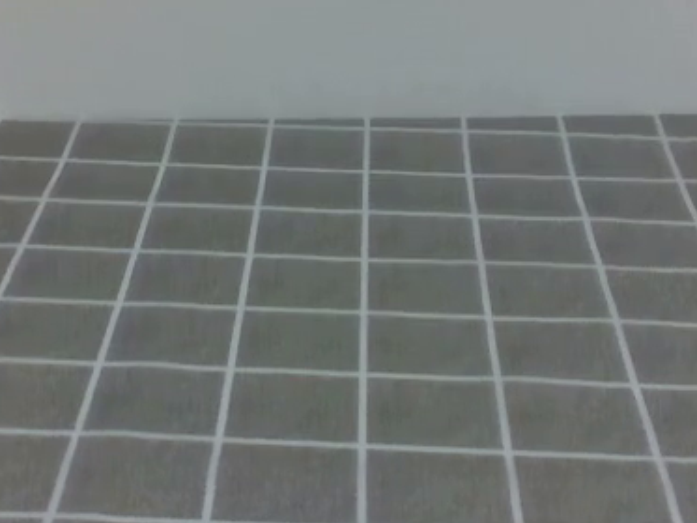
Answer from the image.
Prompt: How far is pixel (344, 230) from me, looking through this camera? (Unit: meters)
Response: It's about 0.503 m away.

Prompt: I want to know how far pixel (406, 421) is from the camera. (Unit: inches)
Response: About 15.6 in.

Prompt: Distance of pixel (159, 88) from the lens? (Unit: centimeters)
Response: I'd say 57.0 cm.

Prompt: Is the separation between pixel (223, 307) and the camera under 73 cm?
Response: Yes

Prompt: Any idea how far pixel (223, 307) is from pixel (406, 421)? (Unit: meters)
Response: They're about 0.096 m apart.

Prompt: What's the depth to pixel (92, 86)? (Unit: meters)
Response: It's 0.568 m away.

